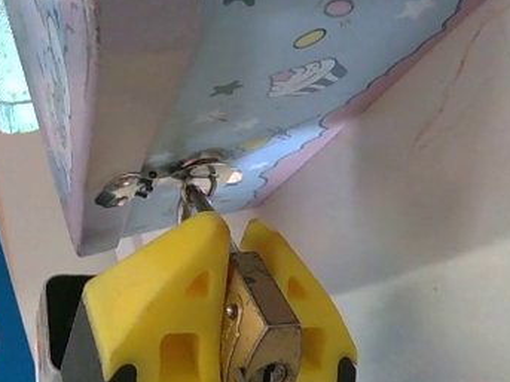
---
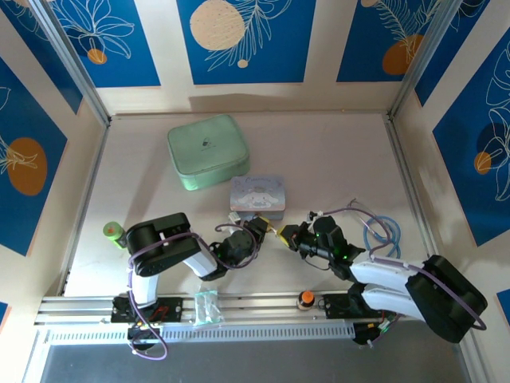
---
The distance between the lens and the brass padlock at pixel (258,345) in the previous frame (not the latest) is 10.8 cm.
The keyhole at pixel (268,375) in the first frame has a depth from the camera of 11.4 cm.
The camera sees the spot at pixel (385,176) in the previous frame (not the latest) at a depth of 15.4 cm.
